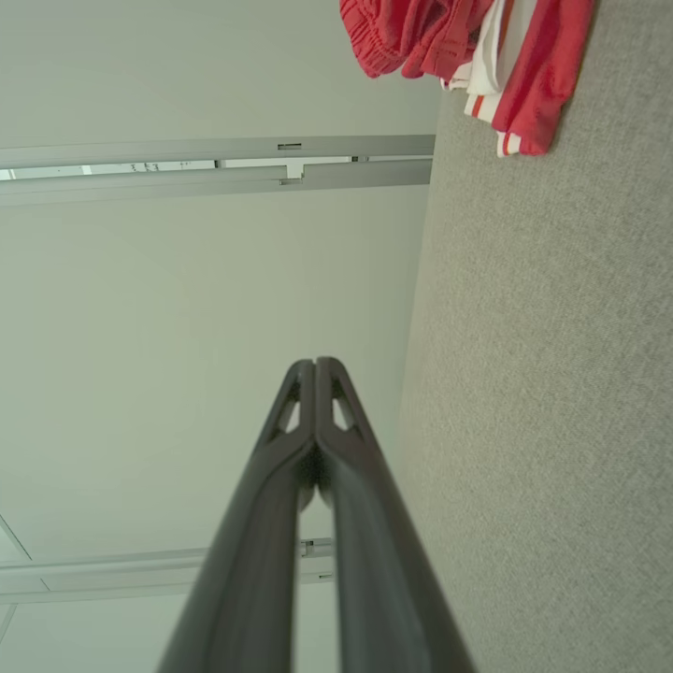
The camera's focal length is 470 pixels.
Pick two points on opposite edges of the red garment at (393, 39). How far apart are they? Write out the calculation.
Physical size ≈ 6.4 cm
Edge pixels: (350, 39), (474, 39)
Size in the image = 474 − 350 = 124 px
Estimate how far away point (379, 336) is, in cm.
88.0
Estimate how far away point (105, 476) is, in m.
1.03
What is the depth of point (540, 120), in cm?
20.7
